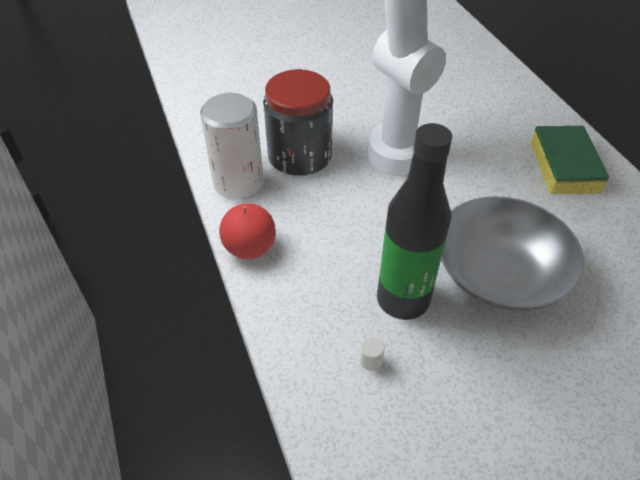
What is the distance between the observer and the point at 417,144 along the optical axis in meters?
0.489

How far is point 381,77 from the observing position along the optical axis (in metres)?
0.939

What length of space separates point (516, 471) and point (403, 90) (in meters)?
0.429

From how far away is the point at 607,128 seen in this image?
2336 mm

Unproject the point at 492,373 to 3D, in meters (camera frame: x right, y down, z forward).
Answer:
(0.175, 0.135, 0.603)

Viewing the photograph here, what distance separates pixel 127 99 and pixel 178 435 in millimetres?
1486

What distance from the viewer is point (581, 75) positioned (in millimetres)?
2571

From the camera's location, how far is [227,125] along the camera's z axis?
67.0 centimetres

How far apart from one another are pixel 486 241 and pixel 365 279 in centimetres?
15.6

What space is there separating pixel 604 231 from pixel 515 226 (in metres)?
0.118

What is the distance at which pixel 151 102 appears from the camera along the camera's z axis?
2.438 m

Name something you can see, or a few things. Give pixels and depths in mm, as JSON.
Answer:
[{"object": "cylinder", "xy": [371, 353], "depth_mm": 586}, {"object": "bottle", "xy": [416, 228], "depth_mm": 536}]

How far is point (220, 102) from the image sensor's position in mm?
695

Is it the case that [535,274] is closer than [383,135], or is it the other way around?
[535,274]

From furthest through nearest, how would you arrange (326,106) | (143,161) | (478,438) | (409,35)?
(143,161) → (326,106) → (409,35) → (478,438)

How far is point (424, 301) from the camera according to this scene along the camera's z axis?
0.627 metres

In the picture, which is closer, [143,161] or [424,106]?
[424,106]

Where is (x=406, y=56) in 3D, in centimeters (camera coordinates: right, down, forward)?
(9.7, -20.6, 66.7)
